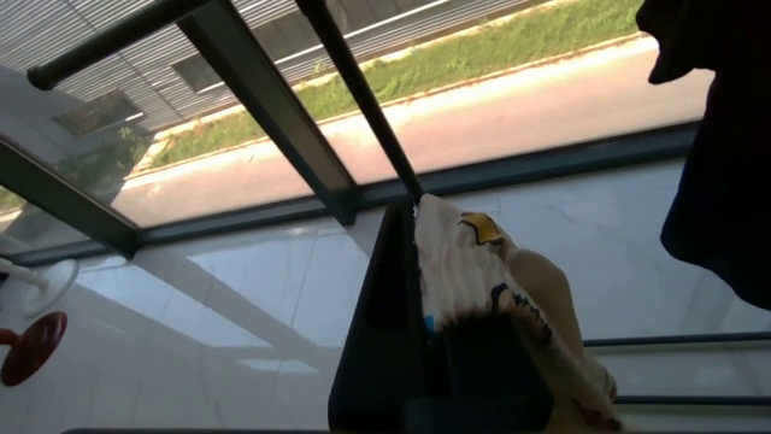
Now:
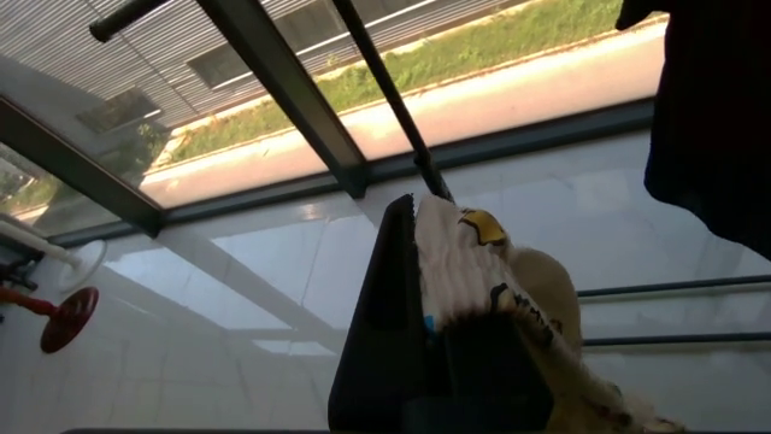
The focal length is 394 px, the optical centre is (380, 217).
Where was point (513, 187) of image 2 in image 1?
[510, 219]
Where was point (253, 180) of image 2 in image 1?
[235, 201]
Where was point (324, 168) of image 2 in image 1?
[310, 191]
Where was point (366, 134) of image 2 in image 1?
[355, 154]
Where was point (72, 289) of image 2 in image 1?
[39, 314]
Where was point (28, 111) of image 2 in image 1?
out of view
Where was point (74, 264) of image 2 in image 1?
[41, 286]
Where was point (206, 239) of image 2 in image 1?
[187, 260]
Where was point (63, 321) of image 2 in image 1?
[27, 350]
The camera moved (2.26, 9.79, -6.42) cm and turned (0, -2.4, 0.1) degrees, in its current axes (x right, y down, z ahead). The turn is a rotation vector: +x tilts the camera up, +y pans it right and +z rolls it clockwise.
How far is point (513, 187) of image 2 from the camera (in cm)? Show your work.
Same point in image 1: (510, 219)
Lens distortion: small
Without the rotation = (510, 219) rotated by (0, 2.4, -0.1) degrees = (529, 219)
Disparity in y = 219 − 187 = 32 px
Pixels from centre = 219 − 217 = 2 px
Depth = (focal length × move down − pixels from centre × move ahead) ÷ disparity = (394 × 9.79 − 2 × (-6.42)) ÷ 32 = (3857.26 − (-12.84)) ÷ 32 = 3870.1 ÷ 32 = 120.9 cm
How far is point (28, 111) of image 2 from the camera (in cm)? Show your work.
Same point in image 1: out of view, so can't triangulate
Estimated depth ≈ 159.8 cm
